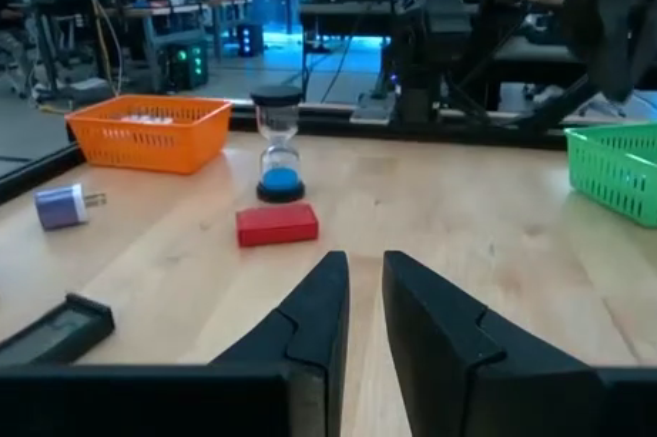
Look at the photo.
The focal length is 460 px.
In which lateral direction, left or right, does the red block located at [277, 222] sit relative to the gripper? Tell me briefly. Confirmed: left.
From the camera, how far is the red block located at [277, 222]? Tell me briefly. 352 millimeters from the camera.
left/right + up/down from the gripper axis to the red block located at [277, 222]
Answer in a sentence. It's 43 millimeters left and 92 millimeters down in the gripper's frame.
